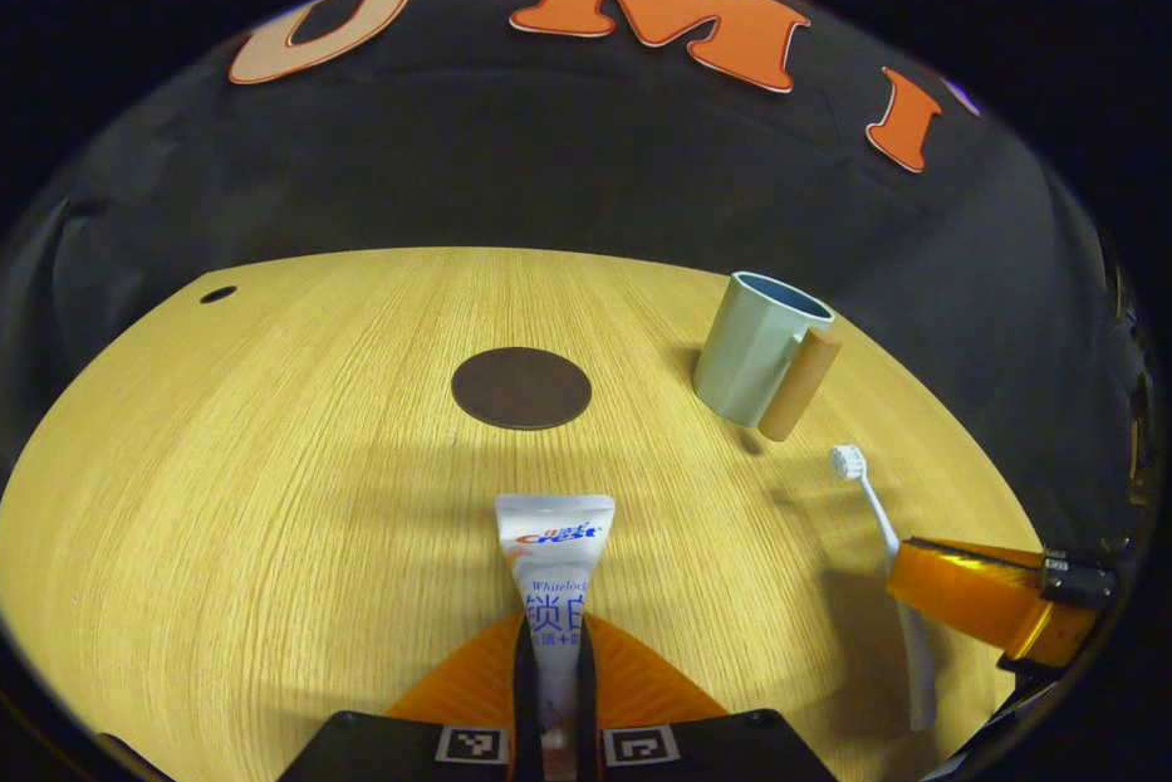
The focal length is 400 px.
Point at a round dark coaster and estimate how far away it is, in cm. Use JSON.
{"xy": [521, 389], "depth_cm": 28.4}
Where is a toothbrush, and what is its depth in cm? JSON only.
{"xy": [846, 454], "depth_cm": 18.5}
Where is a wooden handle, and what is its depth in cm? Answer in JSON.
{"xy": [818, 351], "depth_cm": 19.0}
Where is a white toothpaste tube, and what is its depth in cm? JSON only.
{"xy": [544, 565], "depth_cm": 13.4}
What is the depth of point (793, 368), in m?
0.212
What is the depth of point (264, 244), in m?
0.404
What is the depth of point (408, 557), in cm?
18.0
